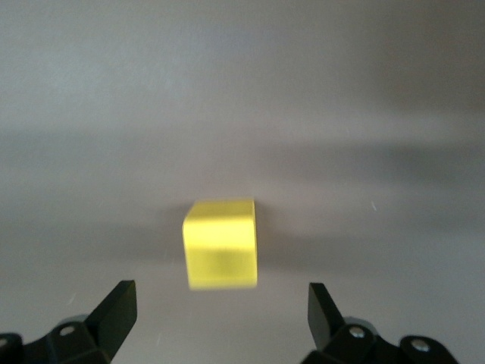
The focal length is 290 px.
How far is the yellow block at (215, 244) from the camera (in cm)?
19.9
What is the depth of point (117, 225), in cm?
25.0
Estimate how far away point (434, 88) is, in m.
0.219
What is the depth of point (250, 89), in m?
0.222
